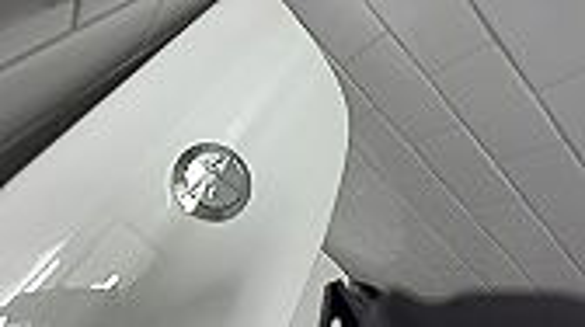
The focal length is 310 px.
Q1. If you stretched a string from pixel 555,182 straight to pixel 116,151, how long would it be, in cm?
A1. ~49.2 centimetres

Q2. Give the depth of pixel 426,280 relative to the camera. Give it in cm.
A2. ~68.7 centimetres

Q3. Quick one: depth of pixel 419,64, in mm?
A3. ~360 millimetres

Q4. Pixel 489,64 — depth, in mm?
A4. ~330 millimetres

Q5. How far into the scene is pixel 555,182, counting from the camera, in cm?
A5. ~39.5 centimetres

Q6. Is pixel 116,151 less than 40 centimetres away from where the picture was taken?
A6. yes

